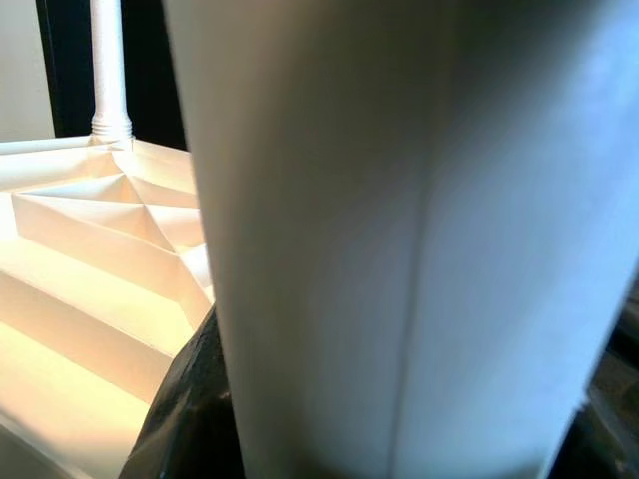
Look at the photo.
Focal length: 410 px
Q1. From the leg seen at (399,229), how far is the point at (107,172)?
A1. Roughly 42.2 centimeters

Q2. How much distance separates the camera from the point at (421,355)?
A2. Roughly 5.3 centimeters

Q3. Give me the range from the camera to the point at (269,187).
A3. Roughly 5.0 centimeters

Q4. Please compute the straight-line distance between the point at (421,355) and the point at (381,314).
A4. Roughly 0.8 centimeters

